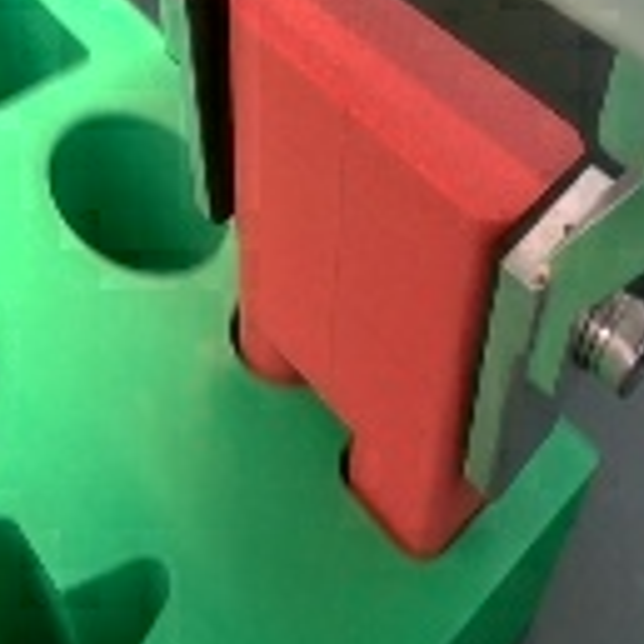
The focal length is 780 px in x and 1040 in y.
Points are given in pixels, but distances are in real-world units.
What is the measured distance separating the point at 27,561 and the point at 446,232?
3.82 inches

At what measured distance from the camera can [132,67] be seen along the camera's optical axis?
0.23 metres

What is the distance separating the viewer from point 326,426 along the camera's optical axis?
0.16 m

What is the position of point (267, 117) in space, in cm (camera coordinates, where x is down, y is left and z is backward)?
(-2.6, 0.9, -13.6)

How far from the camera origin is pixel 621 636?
19.7 centimetres

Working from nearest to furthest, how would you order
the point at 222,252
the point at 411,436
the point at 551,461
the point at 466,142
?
1. the point at 466,142
2. the point at 411,436
3. the point at 551,461
4. the point at 222,252

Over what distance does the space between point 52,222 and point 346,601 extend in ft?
0.35

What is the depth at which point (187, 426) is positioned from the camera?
0.16m

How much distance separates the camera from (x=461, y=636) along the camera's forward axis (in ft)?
0.47

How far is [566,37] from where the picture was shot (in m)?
0.25

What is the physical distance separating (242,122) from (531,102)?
51 millimetres

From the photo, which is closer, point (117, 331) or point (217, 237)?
point (117, 331)

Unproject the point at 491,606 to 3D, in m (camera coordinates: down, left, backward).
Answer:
(0.042, -0.034, -0.150)

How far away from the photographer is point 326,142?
127mm

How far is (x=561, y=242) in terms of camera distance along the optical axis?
107mm

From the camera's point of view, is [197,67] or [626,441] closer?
[197,67]

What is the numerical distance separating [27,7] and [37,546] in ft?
0.53

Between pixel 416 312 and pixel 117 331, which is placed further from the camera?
pixel 117 331

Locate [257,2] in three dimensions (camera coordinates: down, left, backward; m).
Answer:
(-0.039, 0.011, -0.132)

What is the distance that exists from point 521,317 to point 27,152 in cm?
14.9

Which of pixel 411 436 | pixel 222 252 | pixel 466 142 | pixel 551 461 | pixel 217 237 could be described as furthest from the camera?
pixel 217 237

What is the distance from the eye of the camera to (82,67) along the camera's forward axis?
231 millimetres

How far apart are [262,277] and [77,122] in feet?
0.30
